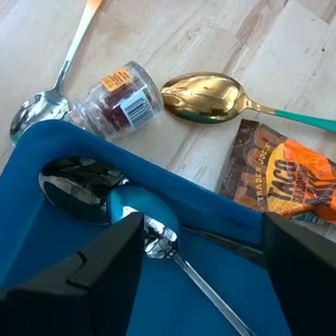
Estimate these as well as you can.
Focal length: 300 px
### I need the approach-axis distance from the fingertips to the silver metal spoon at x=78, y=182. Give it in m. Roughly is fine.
approximately 0.07 m

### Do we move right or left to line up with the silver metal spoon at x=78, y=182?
left

